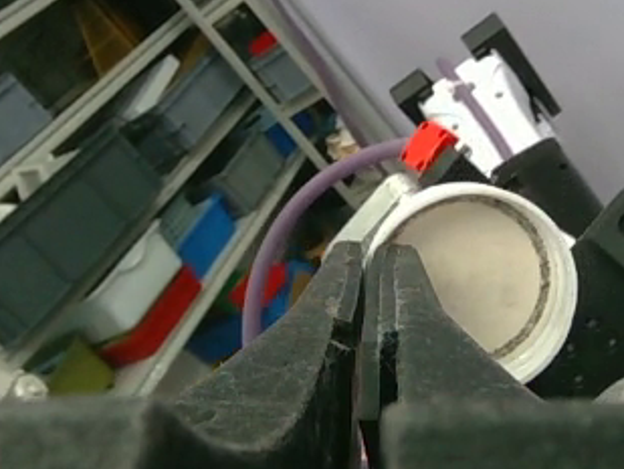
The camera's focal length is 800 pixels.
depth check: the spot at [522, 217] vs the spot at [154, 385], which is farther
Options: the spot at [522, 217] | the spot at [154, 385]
the spot at [154, 385]
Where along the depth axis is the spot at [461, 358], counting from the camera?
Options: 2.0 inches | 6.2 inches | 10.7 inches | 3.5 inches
3.5 inches
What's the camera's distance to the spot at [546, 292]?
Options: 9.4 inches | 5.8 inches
5.8 inches
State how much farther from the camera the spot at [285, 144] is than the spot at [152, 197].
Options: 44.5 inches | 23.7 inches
23.7 inches
